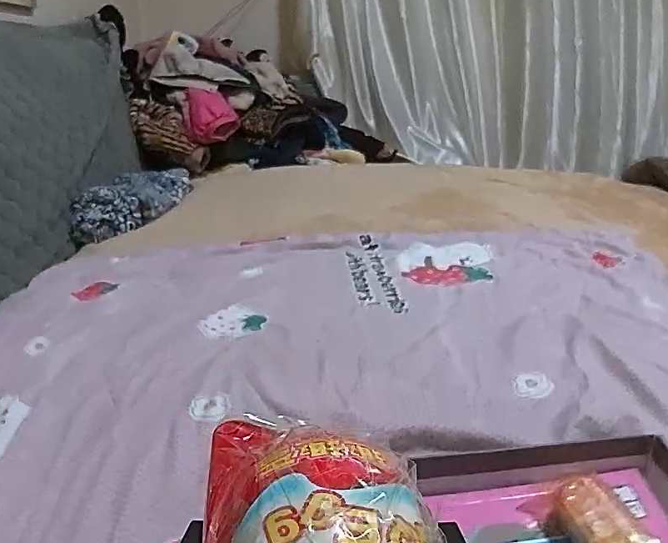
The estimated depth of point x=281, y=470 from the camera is 9.8 centimetres.
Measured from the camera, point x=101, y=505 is 30.4 centimetres away.
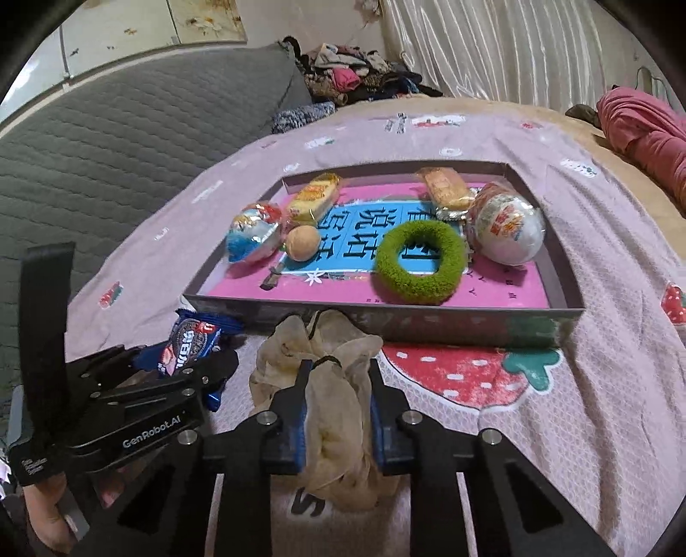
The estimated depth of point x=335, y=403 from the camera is 9.9 centimetres.
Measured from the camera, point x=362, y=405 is 10.0 centimetres away.
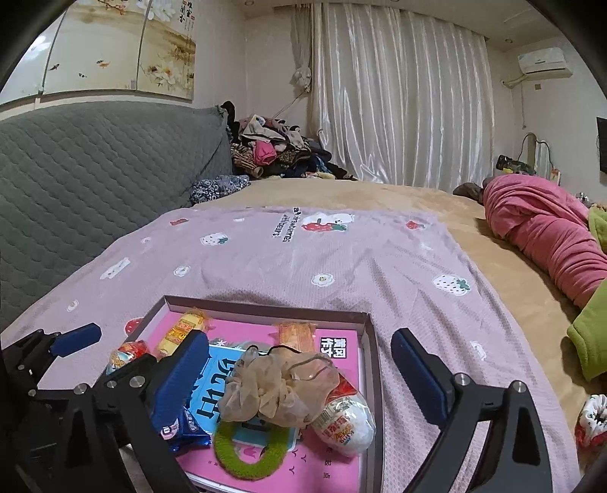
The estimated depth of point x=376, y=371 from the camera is 21.0 centimetres.
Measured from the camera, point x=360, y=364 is 24.2 centimetres away.
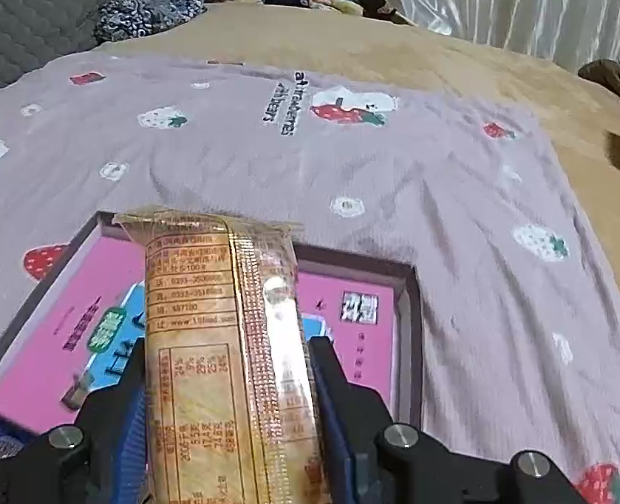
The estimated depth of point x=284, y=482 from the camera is 8.5 centimetres.
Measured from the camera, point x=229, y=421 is 9.0 centimetres away.
